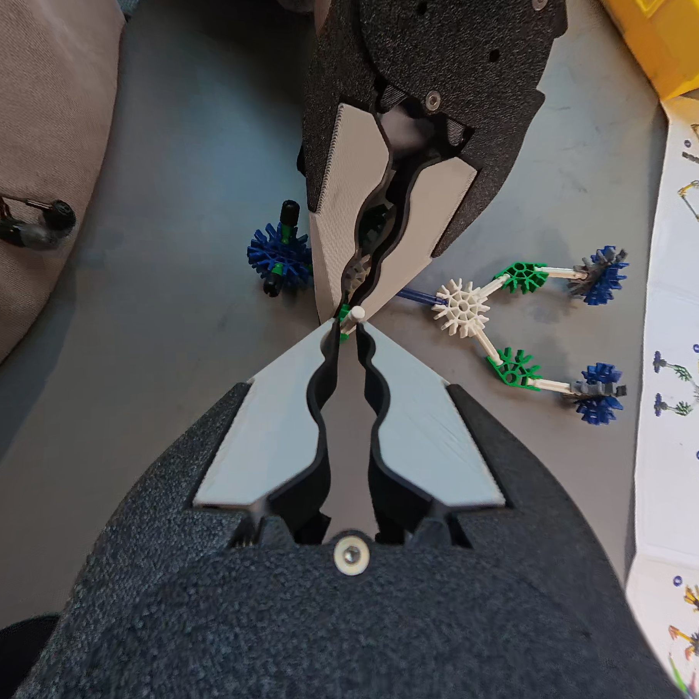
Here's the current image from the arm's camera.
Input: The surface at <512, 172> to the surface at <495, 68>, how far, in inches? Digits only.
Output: 5.5
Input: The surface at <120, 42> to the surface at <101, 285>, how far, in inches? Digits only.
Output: 6.5
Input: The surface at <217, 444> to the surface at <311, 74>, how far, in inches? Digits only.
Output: 5.1
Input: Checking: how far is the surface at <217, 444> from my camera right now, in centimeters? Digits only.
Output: 7.6
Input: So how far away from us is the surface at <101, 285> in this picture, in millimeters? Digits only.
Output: 178
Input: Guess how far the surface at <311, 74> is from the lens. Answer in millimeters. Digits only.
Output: 115
